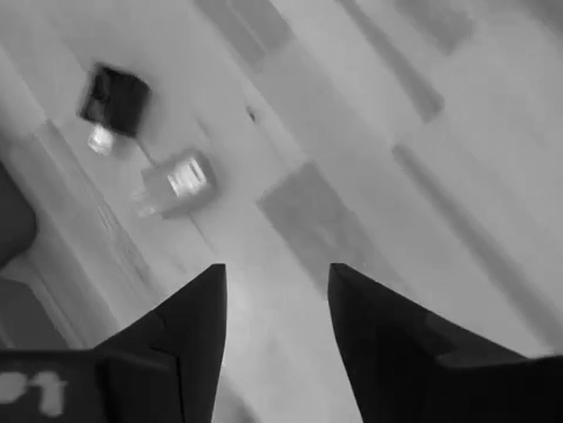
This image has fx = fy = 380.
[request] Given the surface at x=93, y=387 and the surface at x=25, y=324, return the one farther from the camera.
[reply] the surface at x=25, y=324
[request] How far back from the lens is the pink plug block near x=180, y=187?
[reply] roughly 229 mm
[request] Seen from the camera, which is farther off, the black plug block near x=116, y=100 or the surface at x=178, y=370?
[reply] the black plug block near x=116, y=100
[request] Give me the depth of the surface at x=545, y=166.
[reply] roughly 247 mm
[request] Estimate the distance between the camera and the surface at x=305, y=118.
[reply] roughly 258 mm
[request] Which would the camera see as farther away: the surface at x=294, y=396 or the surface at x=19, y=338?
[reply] the surface at x=294, y=396
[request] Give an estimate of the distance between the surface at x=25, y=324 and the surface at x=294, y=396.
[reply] roughly 184 mm
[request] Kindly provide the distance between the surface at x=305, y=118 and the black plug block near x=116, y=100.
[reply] roughly 124 mm
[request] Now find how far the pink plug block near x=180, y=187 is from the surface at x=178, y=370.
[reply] roughly 183 mm
